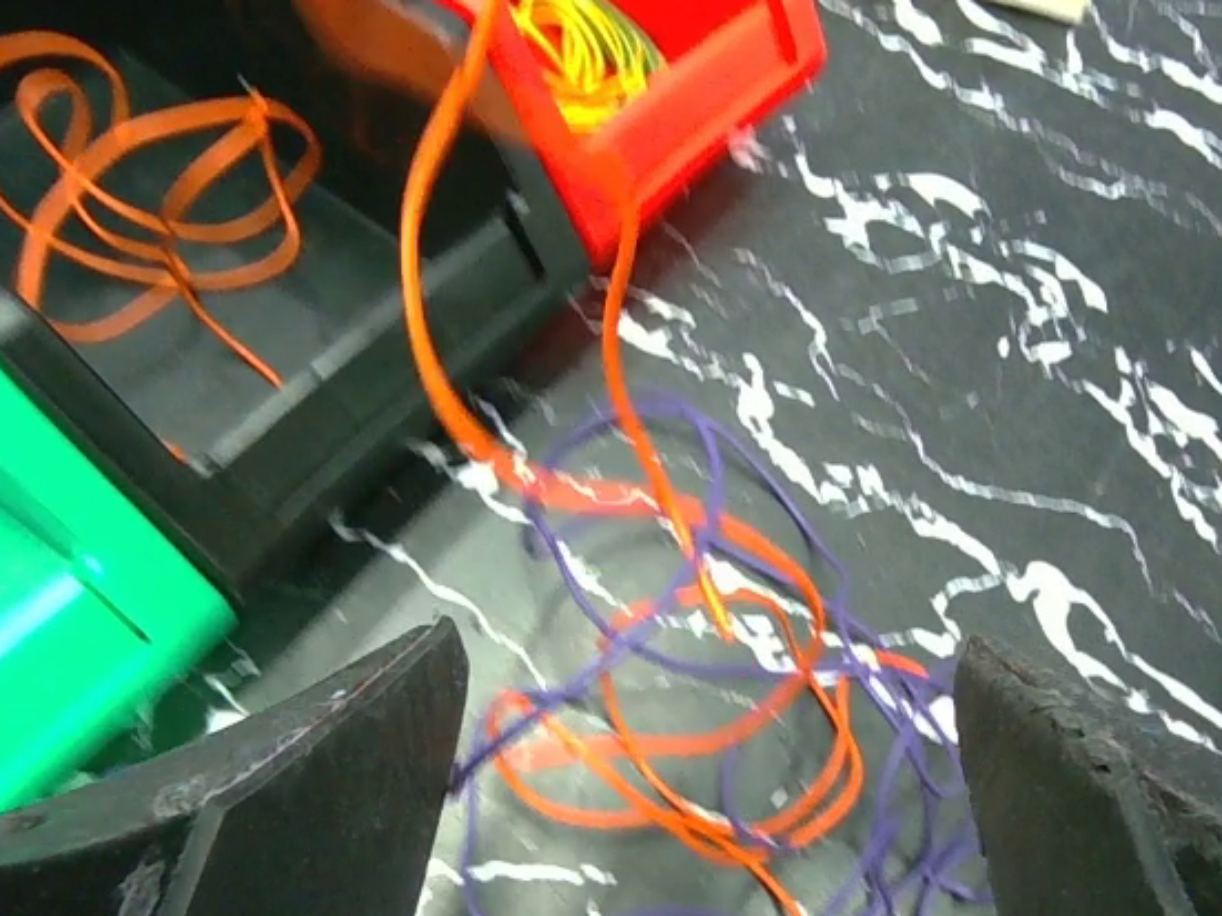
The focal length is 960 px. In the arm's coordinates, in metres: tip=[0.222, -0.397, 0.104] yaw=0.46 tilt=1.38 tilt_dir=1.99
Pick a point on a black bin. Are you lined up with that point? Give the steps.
Black bin: at (233, 455)
Where the gripper would land if lowered straight down: (637, 791)
Offset right in the picture ≈ -0.090 m
Offset up in the picture ≈ 0.051 m
Picture right, in the arm's axes = (cos(yaw), sin(yaw)) = (cos(0.46), sin(0.46)) = (0.896, 0.444)
Picture up, in the arm's axes = (-sin(yaw), cos(yaw)) = (-0.444, 0.896)
Move = offset right · picture right + offset up · picture up = -0.090 · (0.896, 0.444) + 0.051 · (-0.444, 0.896) = (-0.103, 0.006) m
Target = tip + move = (0.222, -0.397) + (-0.103, 0.006) = (0.119, -0.391) m
Length of the move = √((-0.103)² + 0.006²) = 0.103 m
Lined up (within 0.02 m)? 0.103 ≥ 0.02, so no
